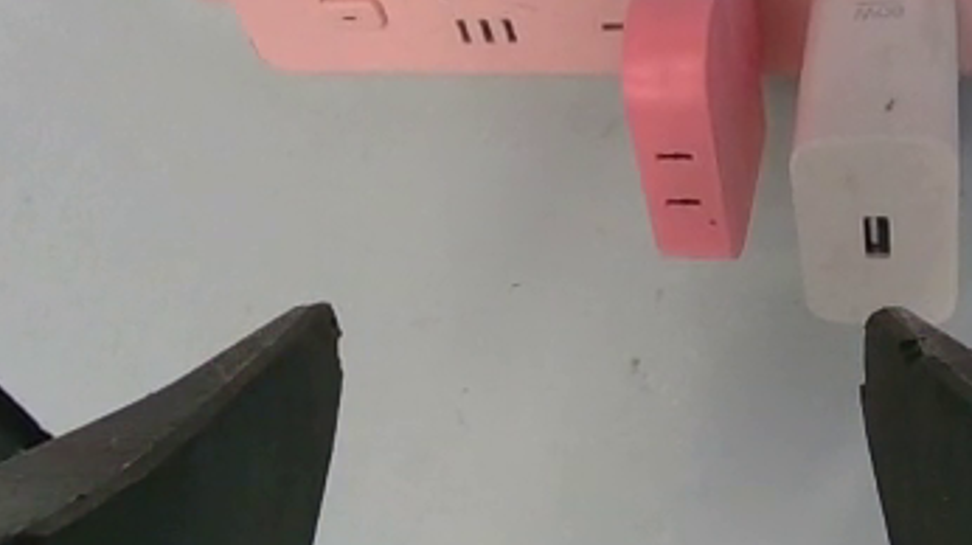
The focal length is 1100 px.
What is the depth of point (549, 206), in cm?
30.3
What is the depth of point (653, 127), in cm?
21.0
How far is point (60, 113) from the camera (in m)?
0.358
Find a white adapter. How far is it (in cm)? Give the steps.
Pixel: (872, 167)
Endpoints: (796, 147), (956, 144)
Size in pixels = √((956 − 796)² + (147 − 144)²) = 160 px
True size ≈ 3.0 cm
Distance = focal length × true size / size in pixels = 1100 × 3.0 / 160 = 20.6 cm
